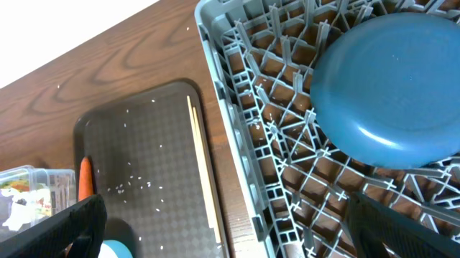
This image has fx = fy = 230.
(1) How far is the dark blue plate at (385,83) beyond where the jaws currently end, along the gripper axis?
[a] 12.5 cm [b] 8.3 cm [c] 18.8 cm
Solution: c
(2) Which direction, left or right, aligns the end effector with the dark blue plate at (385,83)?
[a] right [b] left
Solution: a
